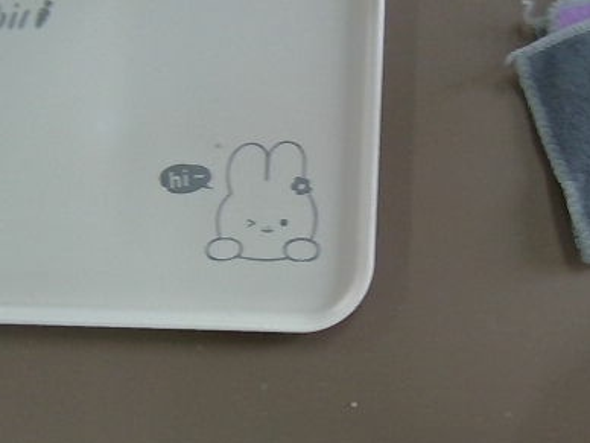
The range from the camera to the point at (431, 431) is 33 cm.
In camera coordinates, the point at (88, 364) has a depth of 38 cm.
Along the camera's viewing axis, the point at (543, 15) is 35 cm out.
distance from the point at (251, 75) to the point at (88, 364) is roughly 18 cm
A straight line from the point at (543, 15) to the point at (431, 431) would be 21 cm long.
